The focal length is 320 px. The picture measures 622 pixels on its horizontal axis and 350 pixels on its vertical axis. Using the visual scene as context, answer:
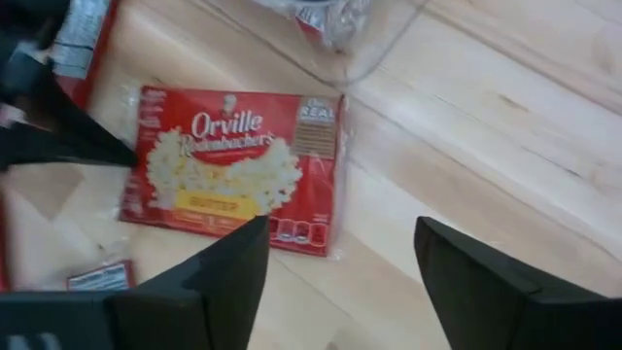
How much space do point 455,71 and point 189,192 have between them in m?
0.188

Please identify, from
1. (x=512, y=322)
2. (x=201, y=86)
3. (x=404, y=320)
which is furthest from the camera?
(x=201, y=86)

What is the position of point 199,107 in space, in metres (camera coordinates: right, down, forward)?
(-0.078, -0.048, 0.218)

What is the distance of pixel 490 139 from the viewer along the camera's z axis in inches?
7.15

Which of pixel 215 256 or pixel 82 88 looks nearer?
pixel 215 256

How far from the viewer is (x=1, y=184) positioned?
266mm

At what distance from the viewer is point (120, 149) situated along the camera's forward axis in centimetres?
21.9

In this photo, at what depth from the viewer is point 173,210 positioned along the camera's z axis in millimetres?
213

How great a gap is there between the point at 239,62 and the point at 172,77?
0.190ft

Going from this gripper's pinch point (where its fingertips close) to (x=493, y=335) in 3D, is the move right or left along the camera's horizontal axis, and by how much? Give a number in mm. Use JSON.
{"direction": "right", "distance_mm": 29}

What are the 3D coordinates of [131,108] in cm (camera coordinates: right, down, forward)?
(-14.4, -5.4, 25.1)

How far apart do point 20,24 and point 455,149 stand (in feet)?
0.891

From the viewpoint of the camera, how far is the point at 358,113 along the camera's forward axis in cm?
20.4

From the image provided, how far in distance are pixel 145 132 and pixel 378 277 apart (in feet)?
0.620

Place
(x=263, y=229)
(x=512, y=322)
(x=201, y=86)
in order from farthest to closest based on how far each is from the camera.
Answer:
(x=201, y=86) > (x=263, y=229) > (x=512, y=322)

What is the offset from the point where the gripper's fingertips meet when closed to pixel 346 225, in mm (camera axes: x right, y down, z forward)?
(10, 11, 81)

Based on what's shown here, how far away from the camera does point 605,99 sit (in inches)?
6.75

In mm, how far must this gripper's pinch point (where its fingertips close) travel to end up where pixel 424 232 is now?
27

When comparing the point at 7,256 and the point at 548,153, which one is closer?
the point at 548,153

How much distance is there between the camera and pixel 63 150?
193 mm

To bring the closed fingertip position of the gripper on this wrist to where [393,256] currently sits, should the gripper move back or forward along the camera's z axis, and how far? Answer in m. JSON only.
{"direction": "forward", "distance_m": 0.071}

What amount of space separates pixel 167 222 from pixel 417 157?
0.168 metres

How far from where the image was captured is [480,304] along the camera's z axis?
71 millimetres

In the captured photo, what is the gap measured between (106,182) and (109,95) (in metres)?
0.074

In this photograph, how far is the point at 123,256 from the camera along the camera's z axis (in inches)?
8.84

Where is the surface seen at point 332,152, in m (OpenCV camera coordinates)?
(0.013, -0.015, 0.192)

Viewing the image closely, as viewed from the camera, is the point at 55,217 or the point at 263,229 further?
the point at 55,217
